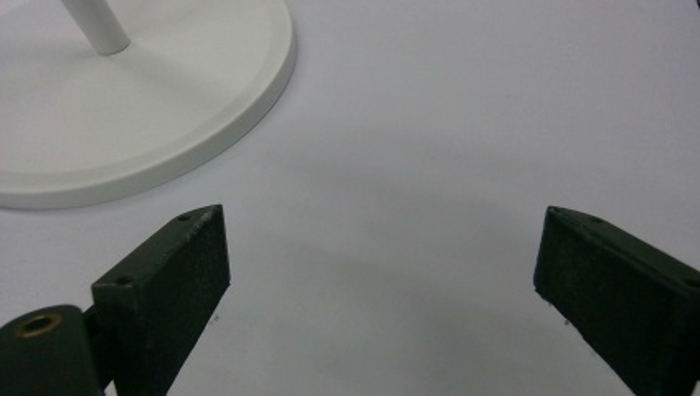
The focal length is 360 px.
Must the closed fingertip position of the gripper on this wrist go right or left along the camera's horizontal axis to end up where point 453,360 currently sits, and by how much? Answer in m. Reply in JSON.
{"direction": "right", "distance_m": 0.025}

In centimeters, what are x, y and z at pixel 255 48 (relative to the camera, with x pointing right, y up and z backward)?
(-5.1, 8.1, -19.5)

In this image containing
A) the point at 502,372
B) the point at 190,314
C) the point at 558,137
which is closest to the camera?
the point at 190,314

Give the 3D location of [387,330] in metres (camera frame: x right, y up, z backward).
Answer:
(0.013, -0.045, -0.121)

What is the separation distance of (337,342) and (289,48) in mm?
153

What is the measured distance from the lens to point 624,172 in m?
0.157

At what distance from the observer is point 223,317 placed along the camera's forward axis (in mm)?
125

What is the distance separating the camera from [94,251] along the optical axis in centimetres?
14.0

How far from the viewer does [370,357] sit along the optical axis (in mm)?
117

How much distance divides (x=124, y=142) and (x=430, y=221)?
139mm

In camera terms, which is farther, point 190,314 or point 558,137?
point 558,137

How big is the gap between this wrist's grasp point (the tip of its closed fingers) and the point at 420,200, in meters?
0.043

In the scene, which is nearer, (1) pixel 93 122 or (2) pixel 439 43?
(1) pixel 93 122

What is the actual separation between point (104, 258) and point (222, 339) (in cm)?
6.0

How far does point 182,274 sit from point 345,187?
0.303 feet

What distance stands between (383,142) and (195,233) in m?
0.110

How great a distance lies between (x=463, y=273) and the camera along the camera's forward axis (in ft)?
0.434

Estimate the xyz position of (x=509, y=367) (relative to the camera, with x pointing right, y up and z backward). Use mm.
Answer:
(51, -55, -115)

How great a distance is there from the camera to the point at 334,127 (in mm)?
174

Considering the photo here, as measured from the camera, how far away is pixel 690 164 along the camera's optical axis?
0.521 feet

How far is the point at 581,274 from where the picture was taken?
0.077 m

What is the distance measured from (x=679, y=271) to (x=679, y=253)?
10.0 centimetres

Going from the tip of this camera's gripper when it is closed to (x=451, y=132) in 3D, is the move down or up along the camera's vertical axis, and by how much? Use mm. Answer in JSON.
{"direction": "up", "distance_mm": 37}

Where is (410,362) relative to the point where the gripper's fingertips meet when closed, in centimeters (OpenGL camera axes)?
(1.1, -4.7, -0.4)

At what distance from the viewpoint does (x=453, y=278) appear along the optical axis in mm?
131

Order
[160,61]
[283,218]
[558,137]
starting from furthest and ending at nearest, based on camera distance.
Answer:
1. [160,61]
2. [558,137]
3. [283,218]

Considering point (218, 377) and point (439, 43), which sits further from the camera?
point (439, 43)
